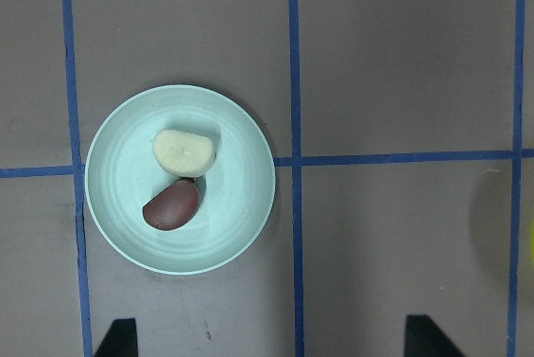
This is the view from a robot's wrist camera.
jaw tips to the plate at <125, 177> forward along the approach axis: 32.5 centimetres.
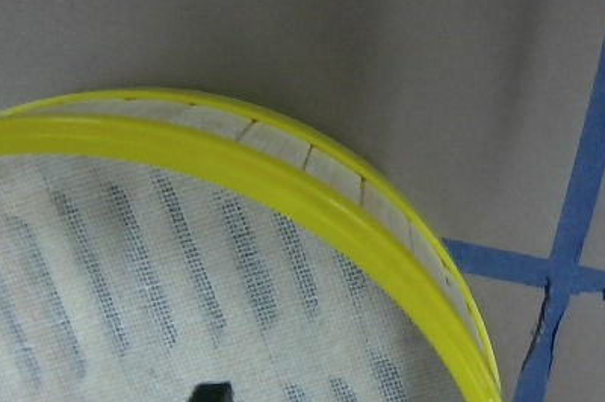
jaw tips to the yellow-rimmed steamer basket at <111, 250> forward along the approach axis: 3.5 centimetres.
